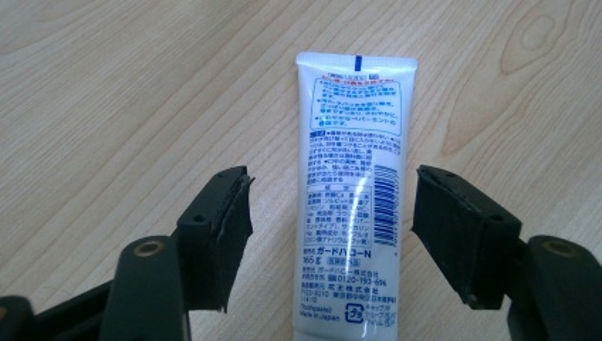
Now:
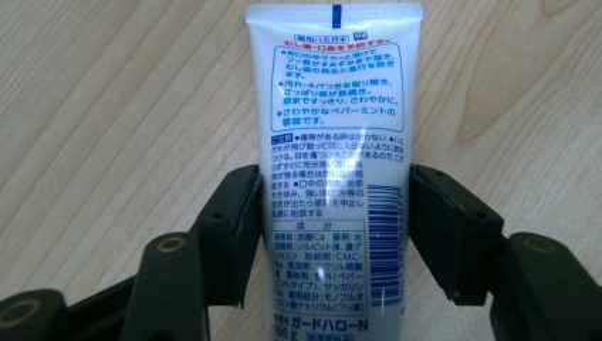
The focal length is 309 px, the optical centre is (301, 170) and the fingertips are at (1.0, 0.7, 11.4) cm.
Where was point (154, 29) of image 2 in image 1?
[230, 64]
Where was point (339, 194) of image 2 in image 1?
[355, 169]
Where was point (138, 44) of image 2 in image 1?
[218, 73]
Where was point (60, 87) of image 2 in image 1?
[159, 97]
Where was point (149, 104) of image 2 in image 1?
[220, 112]
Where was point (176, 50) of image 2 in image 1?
[244, 78]
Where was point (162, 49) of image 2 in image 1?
[234, 77]
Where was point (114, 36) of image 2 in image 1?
[202, 66]
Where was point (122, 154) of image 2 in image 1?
[195, 145]
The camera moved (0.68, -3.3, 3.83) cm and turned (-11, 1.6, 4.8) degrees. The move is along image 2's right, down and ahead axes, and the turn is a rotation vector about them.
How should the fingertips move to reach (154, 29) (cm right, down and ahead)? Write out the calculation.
Match in image 1: (230, 64)
Lens distortion: small
Without the rotation = (230, 64) rotated by (11, -1.6, -4.8) degrees = (202, -1)
Parallax in x = 202 - 154 = 48 px
Pixels from centre = 202 - 301 = -99 px
Depth = (focal length * move right - pixels from centre * move ahead) / parallax = (309 * 0.68 - (-99) * 3.83) / 48 = (210.12 - (-379.17)) / 48 = 589.29 / 48 = 12.3 cm
Right of the camera = (x - centre x) * depth / focal length = (154 - 301) * 12.3 / 309 = -5.9 cm
Down from the camera = (y - centre y) * depth / focal length = (29 - 170) * 12.3 / 309 = -5.6 cm
Offset = (right, down, depth) - fingertips = (-5.9, -5.6, 12.3) - (1.0, 0.7, 11.4) = (-6.9, -6.3, 0.9) cm
Would closing now pinch that exact spot? no
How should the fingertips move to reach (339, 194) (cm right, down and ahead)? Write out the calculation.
Match in image 1: (355, 169)
Lens distortion: small
Without the rotation = (355, 169) rotated by (11, -1.6, -4.8) degrees = (344, 105)
Parallax in y = 105 - 194 = -89 px
Pixels from centre = 105 - 170 = -65 px
Depth = (focal length * move down - pixels from centre * move ahead) / parallax = (309 * (-3.3) - (-65) * 3.83) / (-89) = (-1019.7 - (-248.95)) / (-89) = -770.75 / (-89) = 8.7 cm
Right of the camera = (x - centre x) * depth / focal length = (339 - 301) * 8.7 / 309 = 1.1 cm
Down from the camera = (y - centre y) * depth / focal length = (194 - 170) * 8.7 / 309 = 0.7 cm
Offset = (right, down, depth) - fingertips = (1.1, 0.7, 8.7) - (1.0, 0.7, 11.4) = (0.1, 0.0, -2.7) cm
Would closing now pinch that exact spot? maybe
